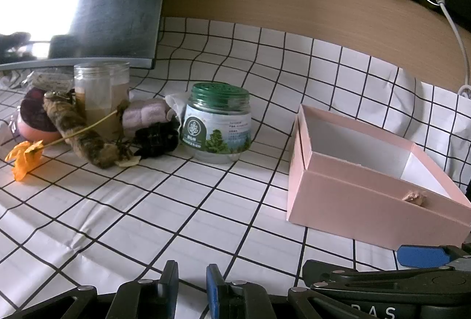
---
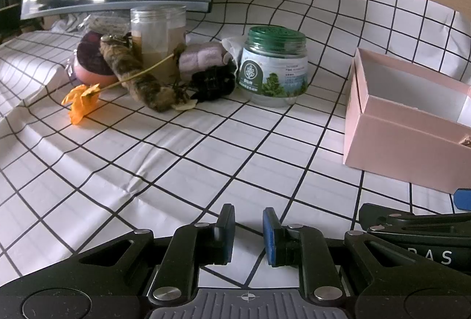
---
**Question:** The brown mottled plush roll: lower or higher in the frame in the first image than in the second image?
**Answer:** lower

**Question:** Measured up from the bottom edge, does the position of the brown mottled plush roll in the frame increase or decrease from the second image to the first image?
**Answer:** decrease

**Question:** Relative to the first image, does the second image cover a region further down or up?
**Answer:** down

